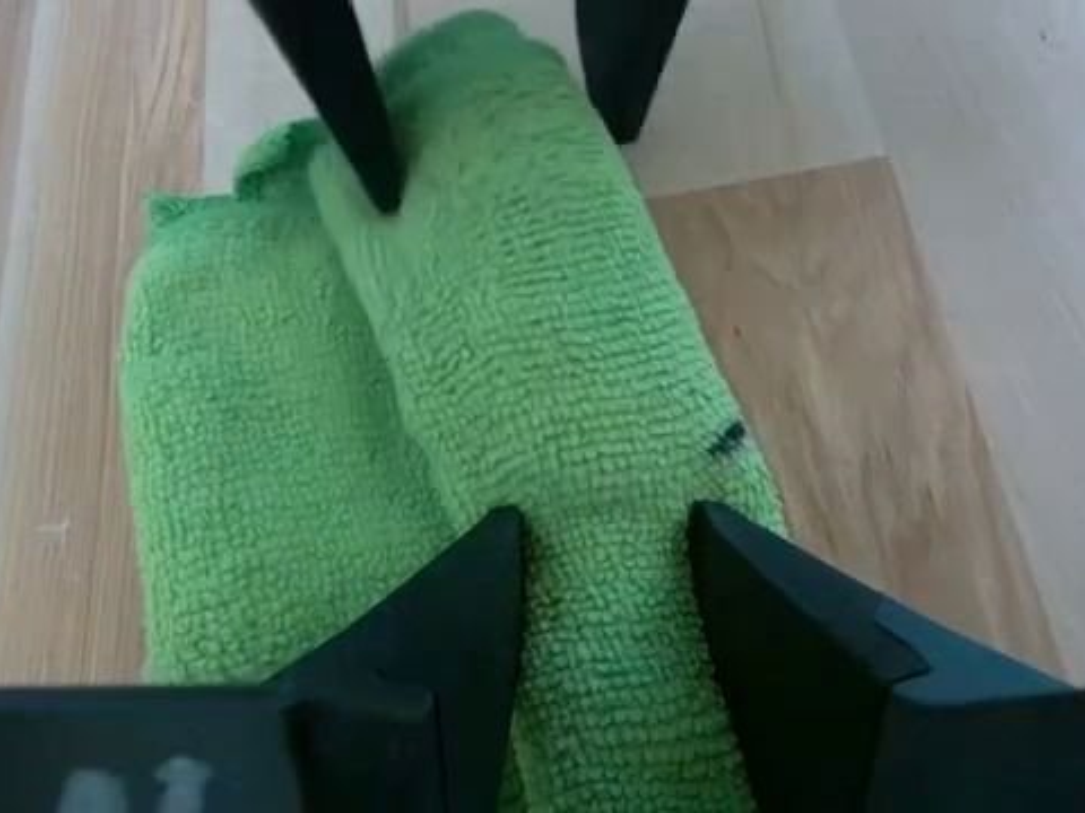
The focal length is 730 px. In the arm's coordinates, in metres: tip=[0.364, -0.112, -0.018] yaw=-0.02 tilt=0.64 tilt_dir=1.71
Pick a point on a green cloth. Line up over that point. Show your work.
Green cloth: at (403, 371)
Where the gripper would land: (605, 541)
Offset right in the image ≈ -0.031 m
Offset up in the image ≈ 0.025 m
Image right, in the arm's axes = (cos(yaw), sin(yaw)) = (cos(-0.02), sin(-0.02)) = (1.000, -0.020)
Image up, in the arm's axes = (-sin(yaw), cos(yaw)) = (0.020, 1.000)
Move = offset right * image right + offset up * image up = -0.031 * (1.000, -0.020) + 0.025 * (0.020, 1.000) = (-0.030, 0.026) m
Goal = tip + move = (0.364, -0.112) + (-0.030, 0.026) = (0.334, -0.086) m
Length of the move = sqrt((-0.030)^2 + 0.026^2) = 0.040 m
Lined up before moving (within 0.02 m)? 0.040 >= 0.02, so no
